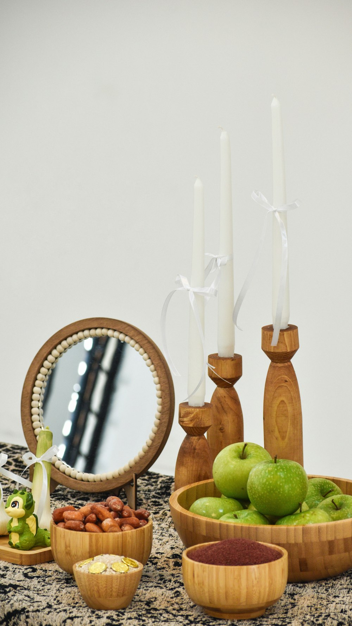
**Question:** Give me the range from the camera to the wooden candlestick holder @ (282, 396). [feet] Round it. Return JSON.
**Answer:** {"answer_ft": 5}

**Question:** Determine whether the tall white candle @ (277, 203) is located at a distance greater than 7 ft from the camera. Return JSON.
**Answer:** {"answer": false}

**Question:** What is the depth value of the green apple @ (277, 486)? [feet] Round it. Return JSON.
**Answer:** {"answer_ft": 4}

